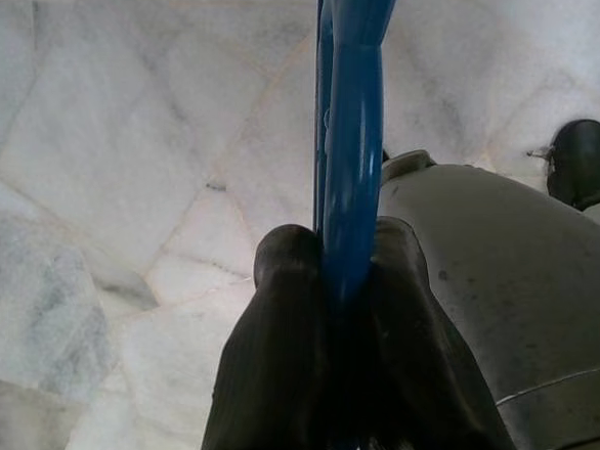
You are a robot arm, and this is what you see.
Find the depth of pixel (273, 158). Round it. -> I'd estimate 62 centimeters.
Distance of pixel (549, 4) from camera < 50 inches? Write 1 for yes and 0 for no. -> 1
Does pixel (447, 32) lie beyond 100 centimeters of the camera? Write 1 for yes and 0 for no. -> 0
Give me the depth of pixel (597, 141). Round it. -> 56 centimeters, roughly.
